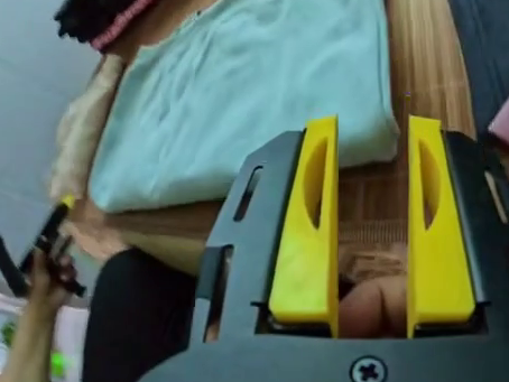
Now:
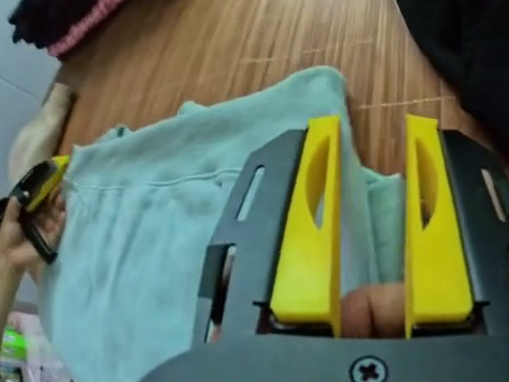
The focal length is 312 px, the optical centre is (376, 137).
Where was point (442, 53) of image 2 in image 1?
out of view
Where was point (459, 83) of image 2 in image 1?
out of view
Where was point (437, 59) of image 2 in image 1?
out of view
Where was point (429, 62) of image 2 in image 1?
out of view
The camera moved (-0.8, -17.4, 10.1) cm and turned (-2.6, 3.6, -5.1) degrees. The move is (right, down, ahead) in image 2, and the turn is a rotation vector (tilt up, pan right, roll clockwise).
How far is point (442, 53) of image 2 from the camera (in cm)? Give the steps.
In image 1: out of view, so can't triangulate
Depth ≈ 17.4 cm
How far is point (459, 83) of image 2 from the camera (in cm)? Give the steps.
In image 1: out of view, so can't triangulate
Depth ≈ 16.6 cm
